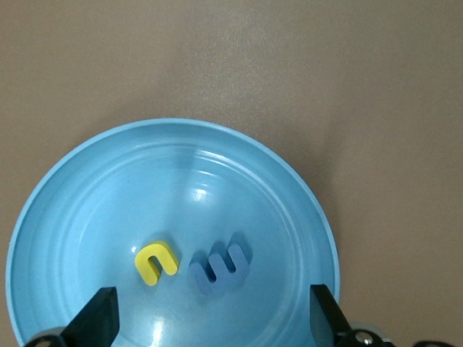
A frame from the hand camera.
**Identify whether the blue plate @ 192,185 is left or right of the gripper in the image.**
left

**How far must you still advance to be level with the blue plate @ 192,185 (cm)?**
approximately 5.0 cm

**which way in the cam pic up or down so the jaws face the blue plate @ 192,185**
up

